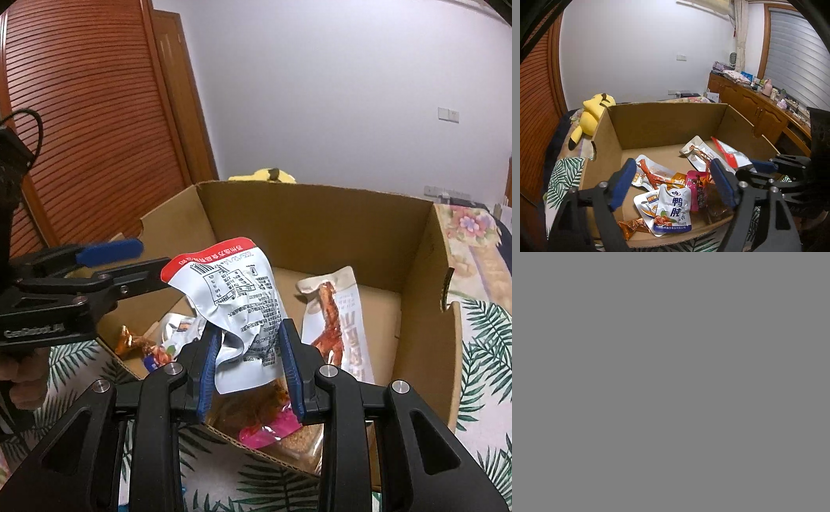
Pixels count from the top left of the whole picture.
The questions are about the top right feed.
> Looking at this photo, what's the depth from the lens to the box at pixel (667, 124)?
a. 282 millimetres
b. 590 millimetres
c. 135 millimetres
a
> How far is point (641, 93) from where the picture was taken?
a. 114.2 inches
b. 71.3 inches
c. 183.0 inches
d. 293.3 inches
b
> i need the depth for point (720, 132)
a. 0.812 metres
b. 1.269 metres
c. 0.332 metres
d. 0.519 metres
c
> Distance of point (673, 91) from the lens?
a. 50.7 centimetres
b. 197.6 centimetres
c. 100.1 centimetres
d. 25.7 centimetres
b
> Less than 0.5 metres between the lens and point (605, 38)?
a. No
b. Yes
a
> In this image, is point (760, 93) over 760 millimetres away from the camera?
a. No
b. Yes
b
